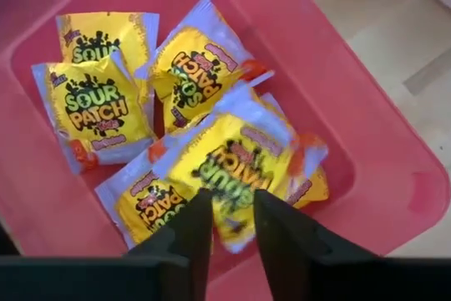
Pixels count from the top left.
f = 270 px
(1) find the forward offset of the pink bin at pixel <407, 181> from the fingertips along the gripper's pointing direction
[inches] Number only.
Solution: 2.5
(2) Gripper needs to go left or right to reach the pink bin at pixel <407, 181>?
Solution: right
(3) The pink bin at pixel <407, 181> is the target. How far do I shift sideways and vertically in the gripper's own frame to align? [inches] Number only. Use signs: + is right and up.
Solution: (4.7, -0.9)
